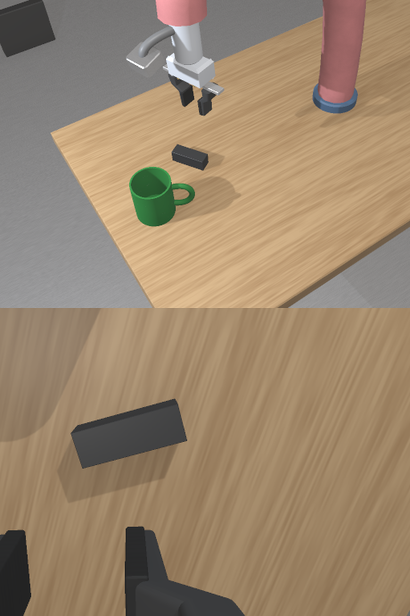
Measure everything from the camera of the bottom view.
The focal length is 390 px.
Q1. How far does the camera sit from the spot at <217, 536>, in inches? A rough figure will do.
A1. roughly 11 in

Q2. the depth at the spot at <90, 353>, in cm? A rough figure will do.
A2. roughly 23 cm

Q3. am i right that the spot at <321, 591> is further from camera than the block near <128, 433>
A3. yes

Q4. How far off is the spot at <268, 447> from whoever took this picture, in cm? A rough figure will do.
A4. roughly 27 cm

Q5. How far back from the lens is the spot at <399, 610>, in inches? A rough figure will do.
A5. roughly 13 in

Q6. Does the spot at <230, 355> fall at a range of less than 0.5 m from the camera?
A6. yes

